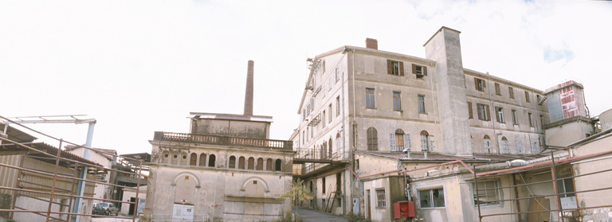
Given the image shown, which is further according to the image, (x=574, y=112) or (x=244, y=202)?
(x=574, y=112)

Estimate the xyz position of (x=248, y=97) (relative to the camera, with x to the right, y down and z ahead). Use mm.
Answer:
(-6899, -1618, 44812)

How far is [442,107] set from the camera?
33625 mm

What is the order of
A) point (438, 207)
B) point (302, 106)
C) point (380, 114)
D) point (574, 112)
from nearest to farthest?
point (438, 207) → point (380, 114) → point (574, 112) → point (302, 106)

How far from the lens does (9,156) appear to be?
16203mm

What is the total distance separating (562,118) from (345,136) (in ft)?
84.9

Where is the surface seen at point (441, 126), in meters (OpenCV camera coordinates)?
(12.11, 1.42, 33.44)

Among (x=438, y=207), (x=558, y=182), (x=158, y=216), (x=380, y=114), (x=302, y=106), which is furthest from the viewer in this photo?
(x=302, y=106)

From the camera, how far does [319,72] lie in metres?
41.6

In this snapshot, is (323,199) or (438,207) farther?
(323,199)

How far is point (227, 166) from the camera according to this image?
1107 inches

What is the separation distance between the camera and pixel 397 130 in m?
32.1

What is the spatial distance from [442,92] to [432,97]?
3.29 ft

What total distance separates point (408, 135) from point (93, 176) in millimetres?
24298

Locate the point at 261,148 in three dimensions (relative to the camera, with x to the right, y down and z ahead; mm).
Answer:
(-3401, 2880, 28859)

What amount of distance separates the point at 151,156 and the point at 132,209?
1567 centimetres

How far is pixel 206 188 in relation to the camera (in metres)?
27.2

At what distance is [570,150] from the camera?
14688mm

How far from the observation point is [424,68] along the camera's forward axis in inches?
1366

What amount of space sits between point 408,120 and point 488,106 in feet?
33.8

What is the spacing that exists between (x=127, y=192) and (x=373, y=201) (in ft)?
93.6

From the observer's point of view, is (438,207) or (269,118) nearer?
(438,207)

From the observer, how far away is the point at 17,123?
838cm
